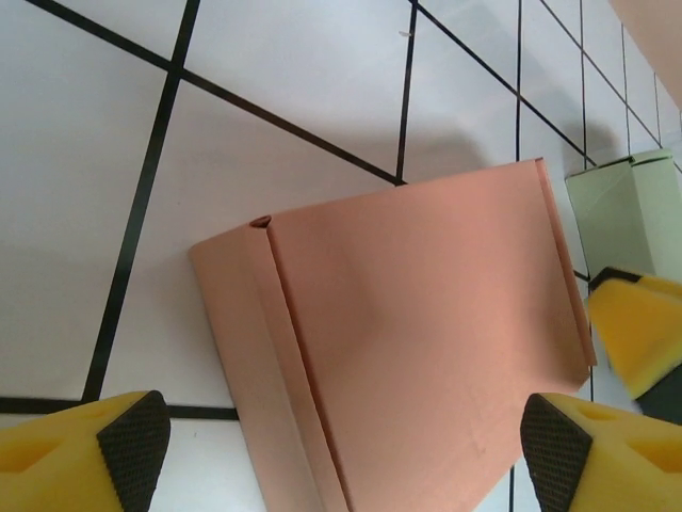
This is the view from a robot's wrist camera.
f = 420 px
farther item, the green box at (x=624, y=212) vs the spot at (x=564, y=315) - The green box at (x=624, y=212).
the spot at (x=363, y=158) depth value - 0.176 m.
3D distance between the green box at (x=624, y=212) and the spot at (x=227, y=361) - 0.279 m.
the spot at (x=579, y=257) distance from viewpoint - 0.297 m.
